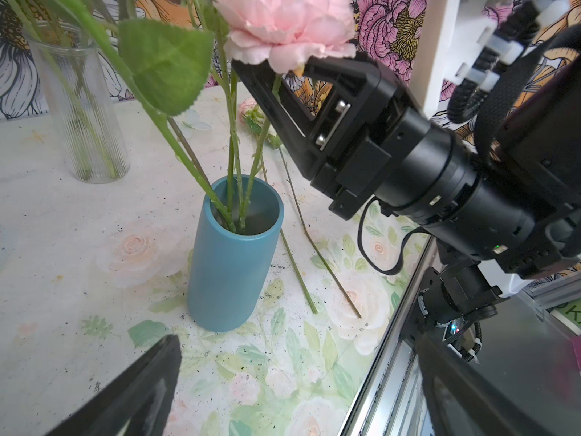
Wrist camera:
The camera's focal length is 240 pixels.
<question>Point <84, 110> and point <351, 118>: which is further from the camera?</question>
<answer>point <84, 110></answer>
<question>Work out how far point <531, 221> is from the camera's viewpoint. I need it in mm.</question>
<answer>149 mm</answer>
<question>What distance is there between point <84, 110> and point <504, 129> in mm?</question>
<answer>486 mm</answer>
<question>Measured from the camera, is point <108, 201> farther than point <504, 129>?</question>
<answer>yes</answer>
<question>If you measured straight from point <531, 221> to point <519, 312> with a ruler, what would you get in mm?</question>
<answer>616 mm</answer>
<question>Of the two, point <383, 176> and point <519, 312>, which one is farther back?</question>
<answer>point <519, 312></answer>
